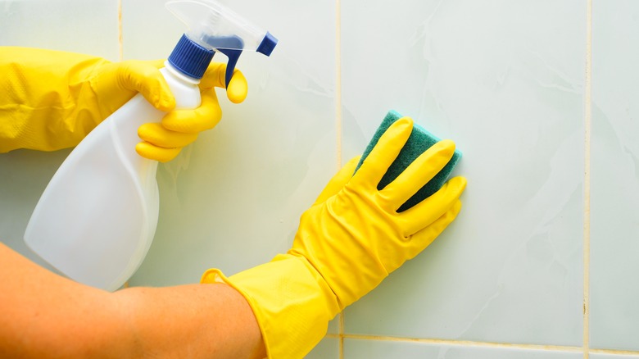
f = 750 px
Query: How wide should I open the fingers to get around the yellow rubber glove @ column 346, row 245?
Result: Roughly 90 millimetres
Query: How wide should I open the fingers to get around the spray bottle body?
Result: Roughly 101 millimetres
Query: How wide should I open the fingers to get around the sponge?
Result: Roughly 70 millimetres
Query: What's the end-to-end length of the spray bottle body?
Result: Roughly 211 millimetres
